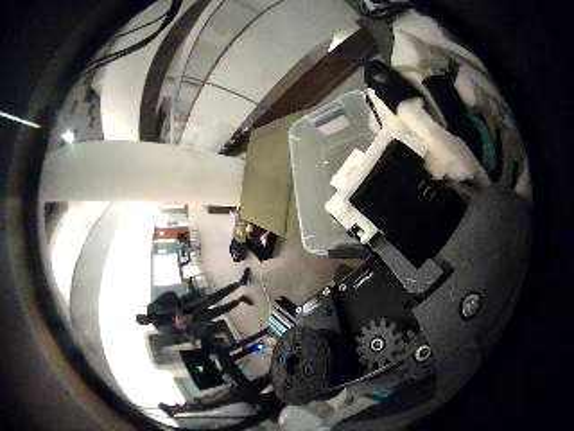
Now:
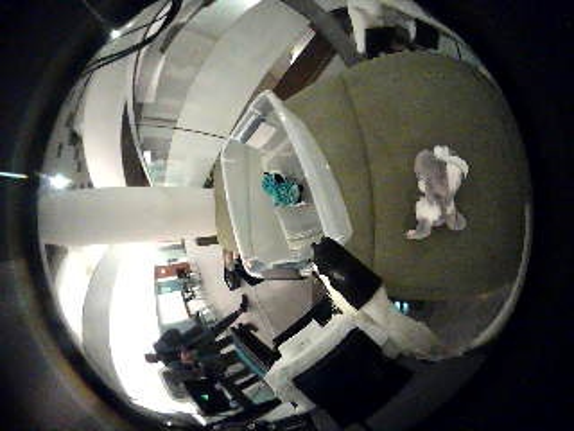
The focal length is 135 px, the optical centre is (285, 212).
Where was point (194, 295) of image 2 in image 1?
[190, 260]
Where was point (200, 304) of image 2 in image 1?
[194, 270]
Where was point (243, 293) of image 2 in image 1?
[247, 266]
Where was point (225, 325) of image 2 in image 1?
[223, 295]
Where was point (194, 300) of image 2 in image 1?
[189, 265]
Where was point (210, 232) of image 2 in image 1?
[232, 202]
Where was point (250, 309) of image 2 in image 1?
[249, 282]
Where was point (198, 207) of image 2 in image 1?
[223, 174]
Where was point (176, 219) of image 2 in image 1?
[200, 183]
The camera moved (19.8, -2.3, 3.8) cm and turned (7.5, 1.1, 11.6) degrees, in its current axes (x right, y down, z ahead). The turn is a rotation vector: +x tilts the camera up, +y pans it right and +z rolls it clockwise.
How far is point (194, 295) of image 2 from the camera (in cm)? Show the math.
Same point in image 1: (190, 260)
Lens distortion: too large to triangulate
Depth by eye ≈ 430.3 cm
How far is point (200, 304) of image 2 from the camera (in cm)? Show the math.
Same point in image 1: (194, 270)
Lens distortion: too large to triangulate
Depth by eye ≈ 433.2 cm
